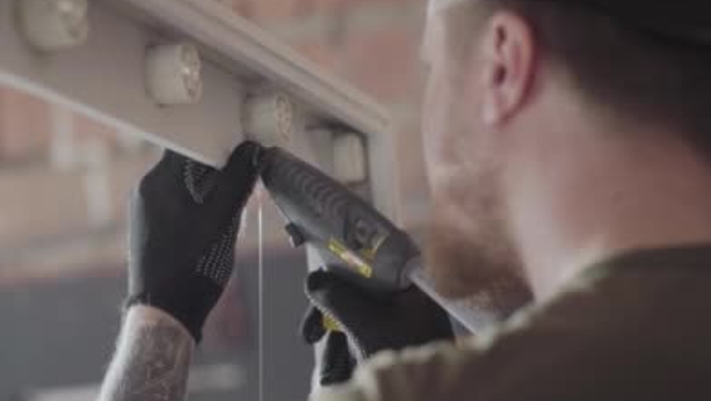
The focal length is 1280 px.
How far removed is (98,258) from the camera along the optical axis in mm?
2133

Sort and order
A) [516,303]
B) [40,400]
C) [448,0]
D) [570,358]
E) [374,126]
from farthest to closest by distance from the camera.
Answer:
1. [40,400]
2. [374,126]
3. [516,303]
4. [448,0]
5. [570,358]

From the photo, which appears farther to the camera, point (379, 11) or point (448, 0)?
point (379, 11)

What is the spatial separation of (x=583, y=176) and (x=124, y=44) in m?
0.29

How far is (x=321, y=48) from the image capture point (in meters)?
2.03

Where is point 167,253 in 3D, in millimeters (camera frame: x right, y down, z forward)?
(-137, 38, 935)

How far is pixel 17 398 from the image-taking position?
6.54 ft

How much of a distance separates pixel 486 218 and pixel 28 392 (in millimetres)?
1377

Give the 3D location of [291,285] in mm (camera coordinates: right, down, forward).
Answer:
(-90, 119, 1781)

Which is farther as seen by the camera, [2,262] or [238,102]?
[2,262]

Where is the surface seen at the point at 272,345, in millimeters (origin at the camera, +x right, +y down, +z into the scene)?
(-112, 196, 1730)

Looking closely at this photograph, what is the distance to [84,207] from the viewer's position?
2.15m

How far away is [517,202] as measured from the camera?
0.74 meters

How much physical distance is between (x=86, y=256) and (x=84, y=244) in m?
0.02

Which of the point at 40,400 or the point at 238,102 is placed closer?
the point at 238,102

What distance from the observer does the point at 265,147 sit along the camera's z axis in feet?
3.09

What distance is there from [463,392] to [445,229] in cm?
25

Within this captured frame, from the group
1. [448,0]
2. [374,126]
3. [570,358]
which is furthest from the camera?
[374,126]

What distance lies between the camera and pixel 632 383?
579 millimetres

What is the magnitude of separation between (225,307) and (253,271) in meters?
0.08

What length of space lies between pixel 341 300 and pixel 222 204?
12 cm

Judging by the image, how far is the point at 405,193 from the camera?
6.51 ft

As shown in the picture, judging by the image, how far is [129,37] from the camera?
0.80m
